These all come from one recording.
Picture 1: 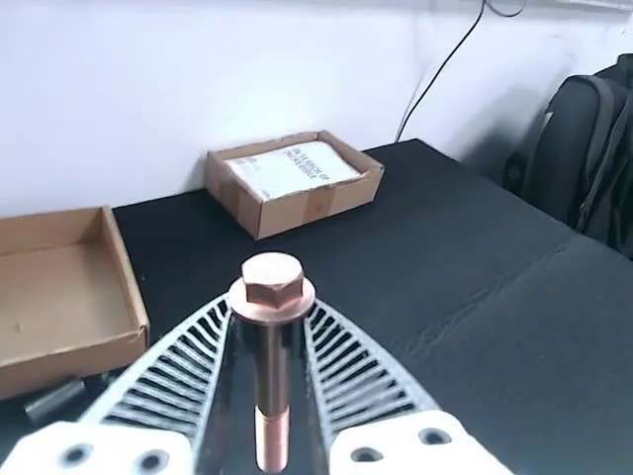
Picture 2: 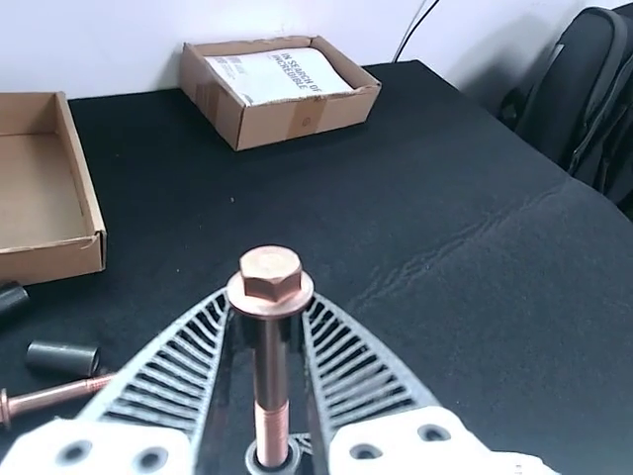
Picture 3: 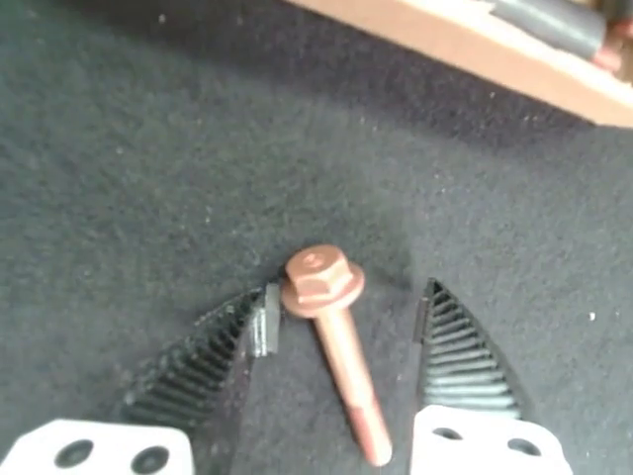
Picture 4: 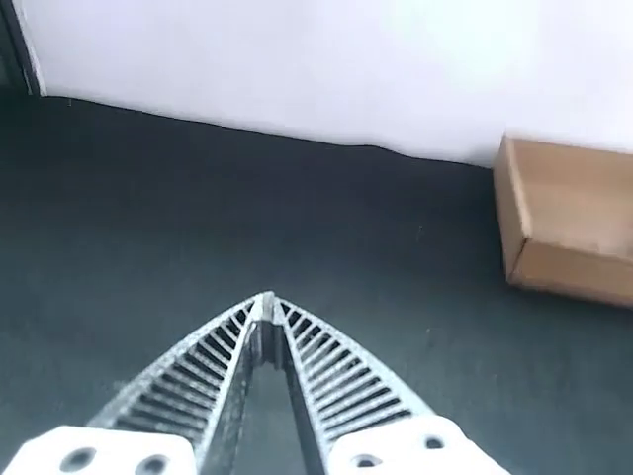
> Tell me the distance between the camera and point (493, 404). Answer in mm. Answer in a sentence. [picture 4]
Point (493, 404) sits 270 millimeters from the camera.
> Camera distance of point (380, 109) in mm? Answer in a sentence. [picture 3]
The image puts point (380, 109) at a depth of 124 millimeters.
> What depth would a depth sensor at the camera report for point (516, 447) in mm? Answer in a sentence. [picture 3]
The camera is separated from point (516, 447) by 76 millimeters.
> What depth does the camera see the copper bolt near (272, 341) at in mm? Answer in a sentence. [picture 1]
The image puts the copper bolt near (272, 341) at a depth of 117 millimeters.
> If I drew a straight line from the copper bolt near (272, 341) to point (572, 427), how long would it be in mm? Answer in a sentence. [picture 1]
As the crow flies, the copper bolt near (272, 341) to point (572, 427) is 421 millimeters.
